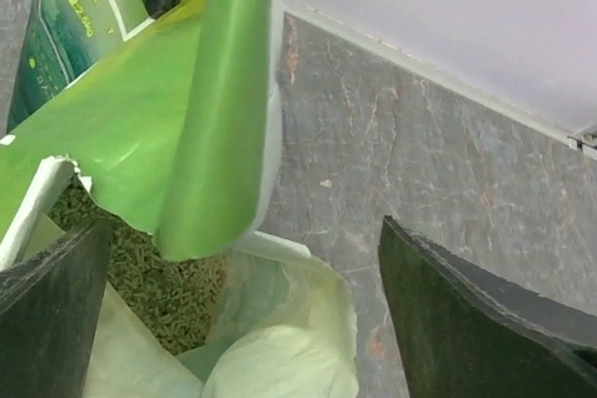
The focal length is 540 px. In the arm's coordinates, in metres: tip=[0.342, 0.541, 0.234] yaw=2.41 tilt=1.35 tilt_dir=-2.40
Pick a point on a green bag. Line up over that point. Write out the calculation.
Green bag: at (148, 112)
Going straight down, the gripper lands at: (112, 339)
Offset right in the image ≈ -0.033 m, after correcting for the viewing angle (in raw pixels, the point is right of the landing spot)
Offset up in the image ≈ 0.019 m
Image right, in the arm's axes = (cos(yaw), sin(yaw)) = (cos(2.41), sin(2.41)) = (-0.744, 0.668)
Image up, in the arm's axes = (-sin(yaw), cos(yaw)) = (-0.668, -0.744)
Move = offset right * image right + offset up * image up = -0.033 * (-0.744, 0.668) + 0.019 * (-0.668, -0.744) = (0.012, -0.036) m
Goal = tip + move = (0.342, 0.541) + (0.012, -0.036) = (0.354, 0.505) m
Distance to move = sqrt(0.012^2 + (-0.036)^2) = 0.038 m
Lined up before moving (within 0.02 m)? 0.038 >= 0.02, so no
